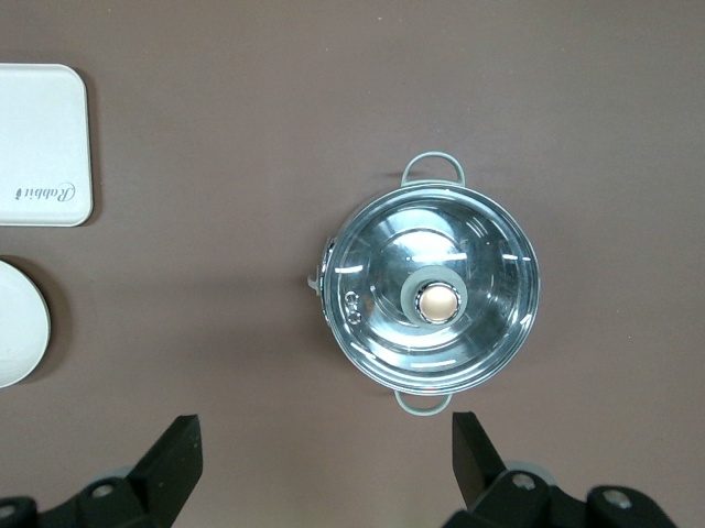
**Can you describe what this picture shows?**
A pot with a glass lid sits on a brownish surface, with two white items at the left and black gripper fingers at the bottom.

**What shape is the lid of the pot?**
The lid is round.

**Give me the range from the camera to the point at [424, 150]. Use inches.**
23.0 in.

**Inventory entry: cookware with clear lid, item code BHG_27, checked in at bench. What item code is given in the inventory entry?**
BHG_27

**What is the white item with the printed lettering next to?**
It is next to a round white object at the left edge.

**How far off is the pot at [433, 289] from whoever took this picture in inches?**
16.6 in.

